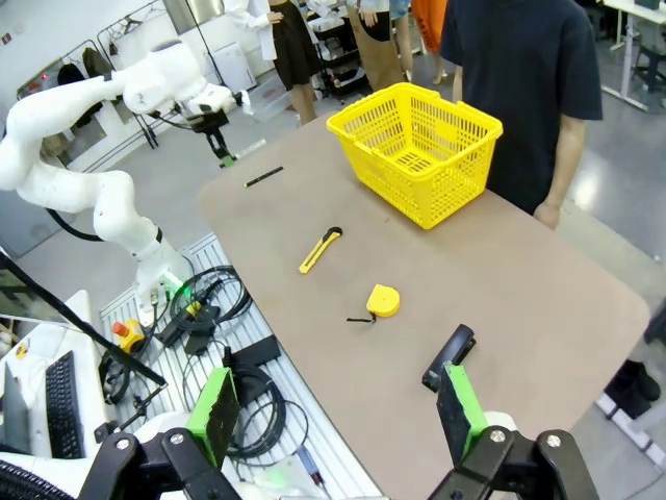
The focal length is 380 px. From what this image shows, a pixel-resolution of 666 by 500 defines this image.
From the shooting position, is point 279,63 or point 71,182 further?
point 279,63

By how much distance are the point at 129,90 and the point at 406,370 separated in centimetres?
77.4

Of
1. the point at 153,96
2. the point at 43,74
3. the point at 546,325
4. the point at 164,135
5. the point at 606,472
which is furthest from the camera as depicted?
the point at 164,135

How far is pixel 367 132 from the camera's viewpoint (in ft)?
3.077

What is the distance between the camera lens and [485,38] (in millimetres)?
740

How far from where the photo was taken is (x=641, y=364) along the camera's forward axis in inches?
42.48

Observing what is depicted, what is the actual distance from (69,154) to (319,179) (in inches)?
153.89

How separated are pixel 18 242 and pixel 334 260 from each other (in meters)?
4.310

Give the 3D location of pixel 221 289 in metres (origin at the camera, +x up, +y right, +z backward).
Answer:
(-0.089, -0.332, -1.083)

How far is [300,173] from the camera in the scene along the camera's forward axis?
109.3cm

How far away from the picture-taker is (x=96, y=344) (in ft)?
3.289

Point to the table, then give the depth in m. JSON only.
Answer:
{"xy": [343, 354], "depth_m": 0.686}

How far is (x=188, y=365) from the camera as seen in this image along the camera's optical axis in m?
0.932

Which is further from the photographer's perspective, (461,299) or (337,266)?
(337,266)

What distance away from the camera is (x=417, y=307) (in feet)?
2.314

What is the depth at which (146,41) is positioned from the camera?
3.249 meters

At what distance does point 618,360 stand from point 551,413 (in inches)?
6.52

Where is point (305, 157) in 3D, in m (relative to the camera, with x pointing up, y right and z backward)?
(0.313, -0.088, -1.144)
